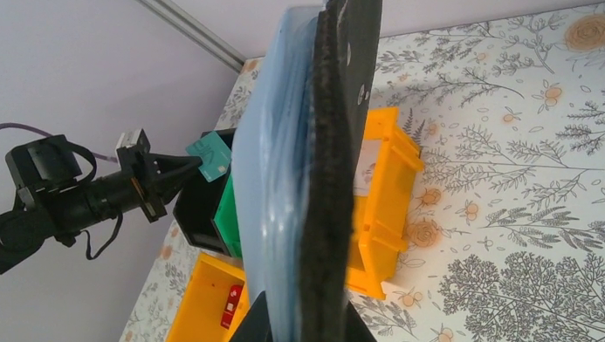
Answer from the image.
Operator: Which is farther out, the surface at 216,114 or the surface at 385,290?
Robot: The surface at 216,114, by depth.
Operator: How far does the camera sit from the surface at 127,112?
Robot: About 696 mm from the camera.
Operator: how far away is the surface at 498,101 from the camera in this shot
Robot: It's about 382 mm away.
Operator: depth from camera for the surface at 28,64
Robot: I'd estimate 587 mm.
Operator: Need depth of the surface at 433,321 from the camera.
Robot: Roughly 339 mm from the viewpoint.
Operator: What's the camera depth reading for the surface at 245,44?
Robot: It's about 749 mm away.
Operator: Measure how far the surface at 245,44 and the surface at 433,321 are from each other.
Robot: It's about 612 mm.
